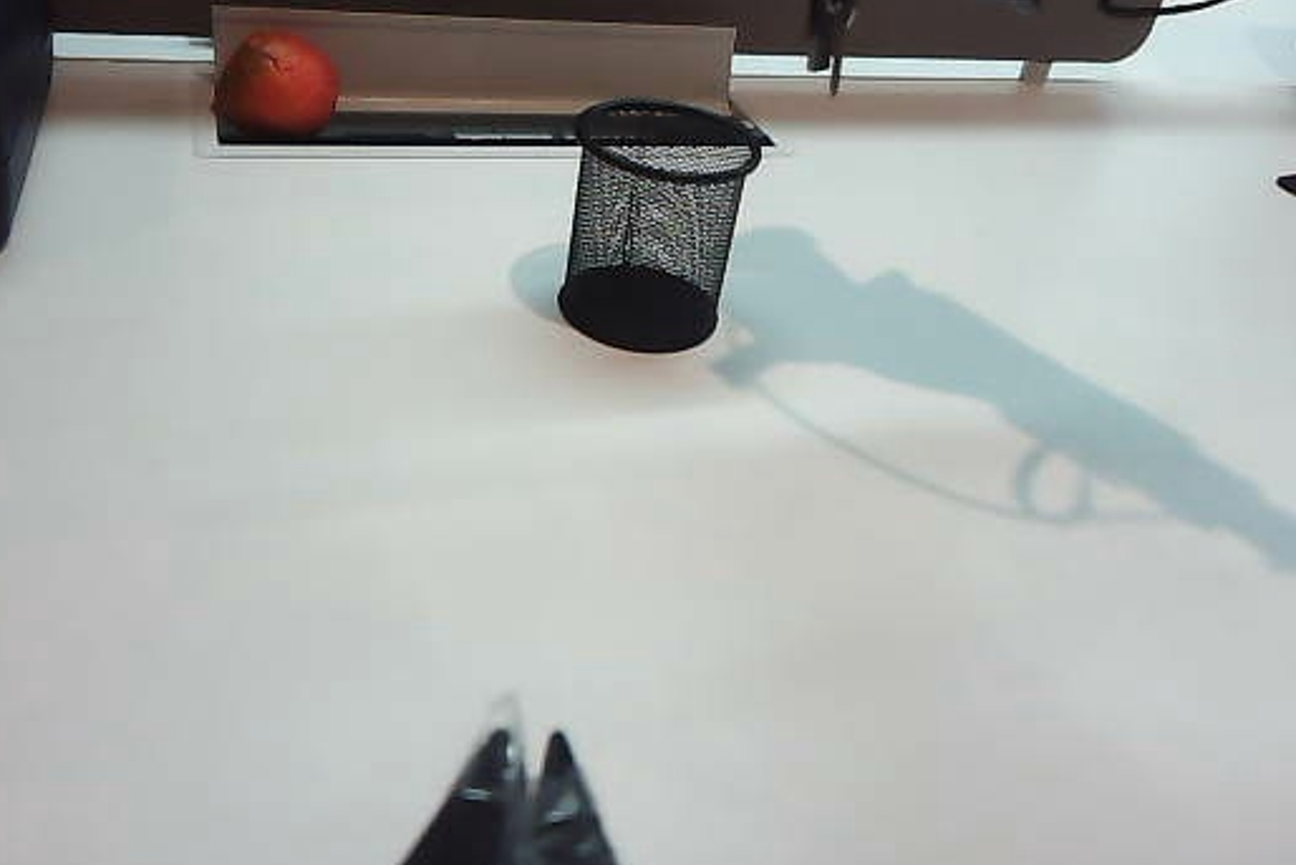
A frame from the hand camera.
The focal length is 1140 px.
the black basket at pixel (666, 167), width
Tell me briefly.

Around 0.079 m, I'd say.

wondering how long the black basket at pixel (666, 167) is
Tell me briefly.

close to 0.123 m

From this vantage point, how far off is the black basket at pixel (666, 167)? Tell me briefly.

Around 0.533 m.

